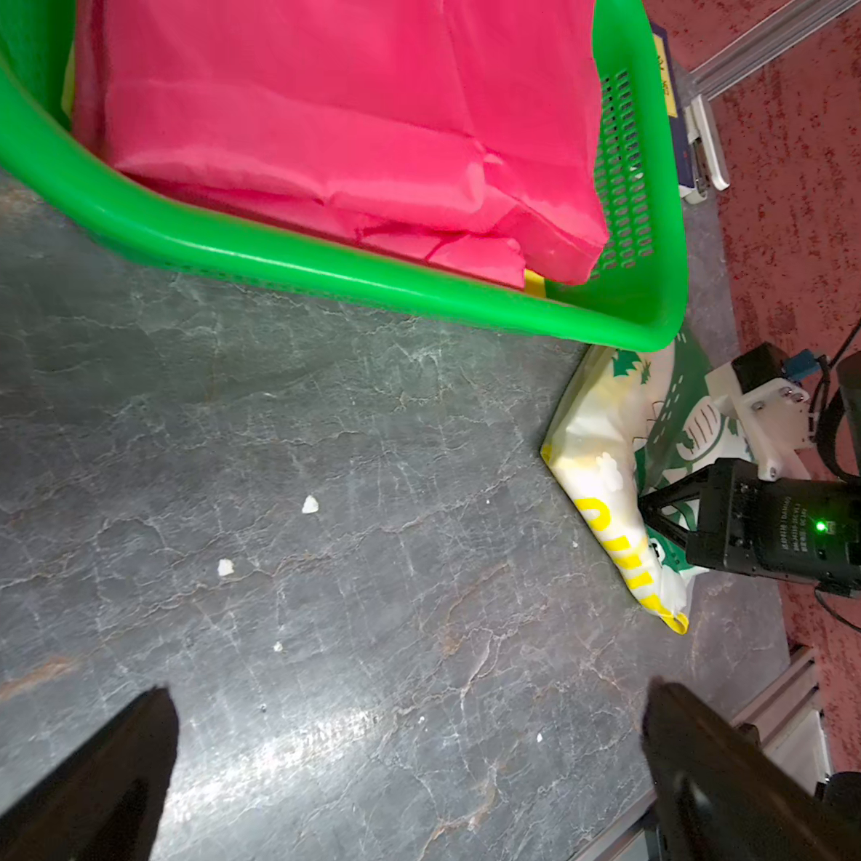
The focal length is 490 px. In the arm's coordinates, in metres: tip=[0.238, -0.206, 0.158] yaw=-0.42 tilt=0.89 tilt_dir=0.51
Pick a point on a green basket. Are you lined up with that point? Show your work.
Green basket: pixel (292, 264)
Going straight down, the gripper lands at: (204, 616)
Gap right in the image ≈ -0.008 m (measured in the arm's xy plane; from this camera angle, the point appears right of the landing spot)
Gap up in the image ≈ 0.110 m
Image right, in the arm's axes = (cos(yaw), sin(yaw)) = (cos(-0.42), sin(-0.42)) = (0.913, -0.408)
Image up, in the arm's axes = (-sin(yaw), cos(yaw)) = (0.408, 0.913)
Move = gap right × image right + gap up × image up = -0.008 × (0.913, -0.408) + 0.110 × (0.408, 0.913) = (0.038, 0.104) m
Goal = tip + move = (0.238, -0.206) + (0.038, 0.104) = (0.276, -0.102) m
Distance to move = √(0.038² + 0.104²) = 0.111 m
Lined up (within 0.02 m)? 0.111 ≥ 0.02, so no
